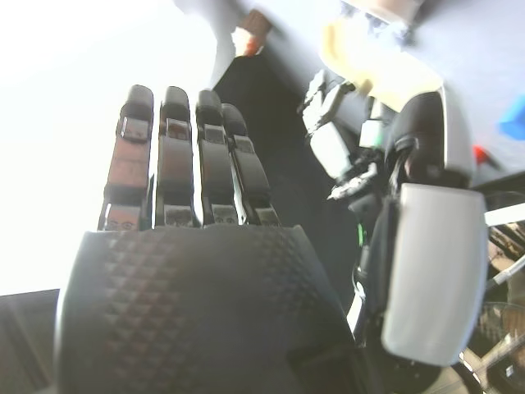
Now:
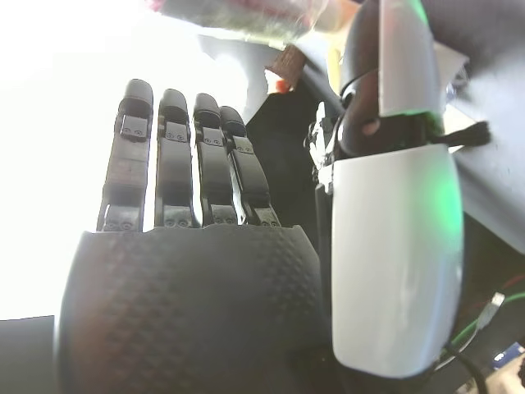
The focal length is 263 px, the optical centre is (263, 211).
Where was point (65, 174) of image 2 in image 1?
[31, 132]
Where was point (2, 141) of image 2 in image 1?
out of view
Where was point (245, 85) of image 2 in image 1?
[214, 46]
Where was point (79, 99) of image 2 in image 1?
[48, 48]
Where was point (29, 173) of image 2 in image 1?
out of view
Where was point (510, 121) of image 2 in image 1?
[447, 59]
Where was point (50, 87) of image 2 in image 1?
[16, 32]
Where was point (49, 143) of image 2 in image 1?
[14, 95]
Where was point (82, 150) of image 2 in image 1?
[50, 105]
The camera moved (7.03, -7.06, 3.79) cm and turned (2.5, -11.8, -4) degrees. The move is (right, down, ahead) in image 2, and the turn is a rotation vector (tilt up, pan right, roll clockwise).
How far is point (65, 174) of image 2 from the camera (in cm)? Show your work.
In image 1: (31, 132)
Lens distortion: too large to triangulate
Depth by eye ≈ 45.9 cm
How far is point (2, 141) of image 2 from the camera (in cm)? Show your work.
In image 1: out of view, so can't triangulate
Depth by eye ≈ 38.8 cm
